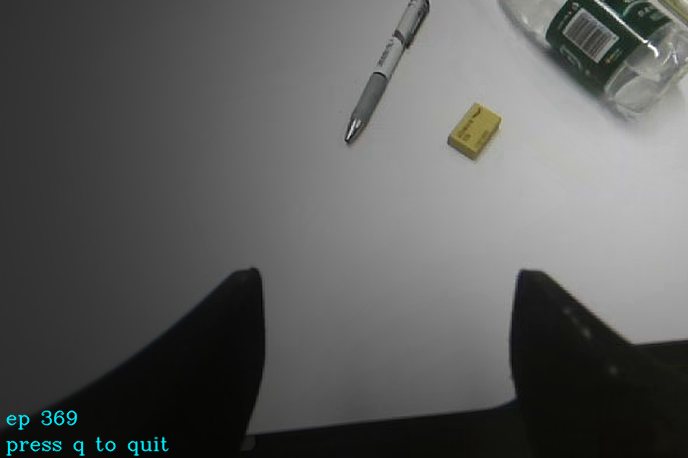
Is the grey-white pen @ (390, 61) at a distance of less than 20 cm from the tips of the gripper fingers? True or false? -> False.
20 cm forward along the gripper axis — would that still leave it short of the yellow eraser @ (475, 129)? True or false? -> True.
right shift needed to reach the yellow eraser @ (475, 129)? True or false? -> True.
